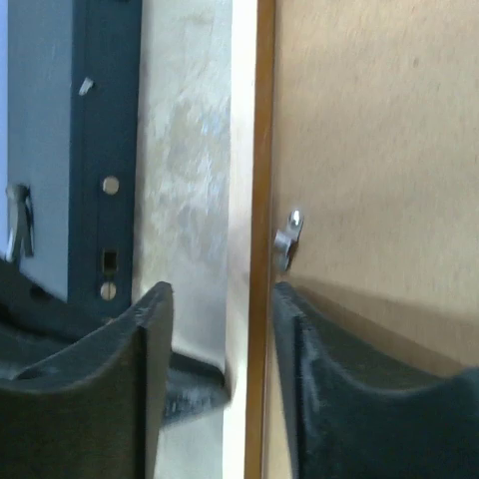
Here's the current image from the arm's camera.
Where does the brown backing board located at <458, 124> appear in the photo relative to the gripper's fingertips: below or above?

In the photo, the brown backing board located at <458, 124> is above the gripper's fingertips.

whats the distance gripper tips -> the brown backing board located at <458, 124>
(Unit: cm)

The gap is 8.6 centimetres.

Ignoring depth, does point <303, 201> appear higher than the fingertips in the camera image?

Yes.

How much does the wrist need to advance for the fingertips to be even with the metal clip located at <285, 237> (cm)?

Around 1.6 centimetres to go.

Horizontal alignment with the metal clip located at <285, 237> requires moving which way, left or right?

Right, as far as I can tell.

